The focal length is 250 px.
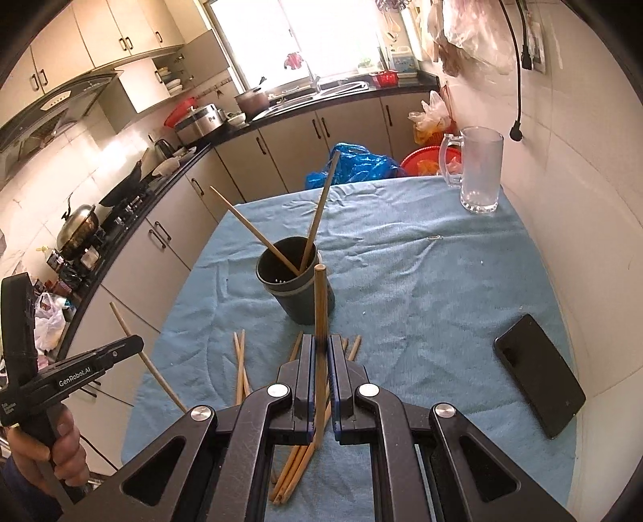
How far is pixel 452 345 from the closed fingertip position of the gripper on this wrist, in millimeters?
221

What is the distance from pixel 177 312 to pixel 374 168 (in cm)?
64.8

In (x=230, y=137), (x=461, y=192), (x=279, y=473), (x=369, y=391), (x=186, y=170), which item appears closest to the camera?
(x=369, y=391)

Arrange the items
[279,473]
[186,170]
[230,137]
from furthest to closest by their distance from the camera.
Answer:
[230,137] → [186,170] → [279,473]

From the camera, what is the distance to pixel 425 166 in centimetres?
78.6

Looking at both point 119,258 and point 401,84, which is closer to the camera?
point 119,258

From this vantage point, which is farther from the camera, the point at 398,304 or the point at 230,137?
the point at 230,137

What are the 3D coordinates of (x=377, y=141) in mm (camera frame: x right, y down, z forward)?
(350, -788, 1241)

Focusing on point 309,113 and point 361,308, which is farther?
point 309,113

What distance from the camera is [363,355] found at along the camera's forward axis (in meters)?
0.30

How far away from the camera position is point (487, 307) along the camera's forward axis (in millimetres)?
275

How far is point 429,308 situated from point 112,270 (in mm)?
1107

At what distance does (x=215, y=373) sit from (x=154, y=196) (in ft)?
3.61

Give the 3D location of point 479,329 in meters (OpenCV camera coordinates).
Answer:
(0.209, 0.067, 0.264)

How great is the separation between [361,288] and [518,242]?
29.1 centimetres

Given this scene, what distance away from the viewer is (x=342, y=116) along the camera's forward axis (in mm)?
1157

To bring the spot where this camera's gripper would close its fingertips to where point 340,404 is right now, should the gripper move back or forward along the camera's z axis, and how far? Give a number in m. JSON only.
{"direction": "back", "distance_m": 0.055}

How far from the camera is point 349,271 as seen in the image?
39.1 centimetres

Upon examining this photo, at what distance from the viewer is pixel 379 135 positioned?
1214 mm

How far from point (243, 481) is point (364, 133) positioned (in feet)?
4.90

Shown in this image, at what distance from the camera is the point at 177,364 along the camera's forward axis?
0.37m

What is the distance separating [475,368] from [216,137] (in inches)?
69.79

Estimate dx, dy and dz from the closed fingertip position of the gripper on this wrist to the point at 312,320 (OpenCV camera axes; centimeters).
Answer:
(-0.8, 2.3, 21.2)

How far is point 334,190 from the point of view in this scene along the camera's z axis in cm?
55.4

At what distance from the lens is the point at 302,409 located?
0.242 ft

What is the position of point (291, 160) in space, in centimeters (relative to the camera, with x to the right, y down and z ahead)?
(-16.3, -74.3, 143.7)

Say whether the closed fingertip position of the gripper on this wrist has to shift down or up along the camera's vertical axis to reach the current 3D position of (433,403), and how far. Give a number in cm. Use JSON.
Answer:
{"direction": "down", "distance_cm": 10.6}
